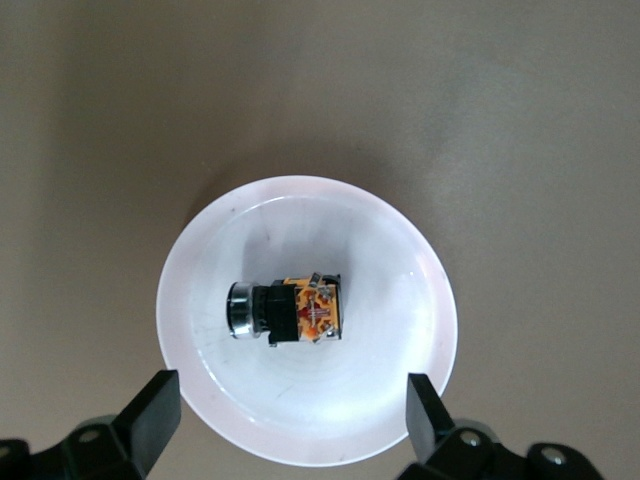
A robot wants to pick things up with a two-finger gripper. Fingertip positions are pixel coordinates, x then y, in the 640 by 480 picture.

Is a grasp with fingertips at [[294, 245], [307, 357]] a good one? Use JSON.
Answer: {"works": true}

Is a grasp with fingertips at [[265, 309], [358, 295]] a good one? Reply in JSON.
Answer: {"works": false, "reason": "finger_hits_object"}

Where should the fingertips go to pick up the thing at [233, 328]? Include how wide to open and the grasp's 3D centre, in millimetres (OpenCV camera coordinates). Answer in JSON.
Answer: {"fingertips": [[285, 258], [295, 352]], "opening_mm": 60, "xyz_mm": [-20, 40, 241]}

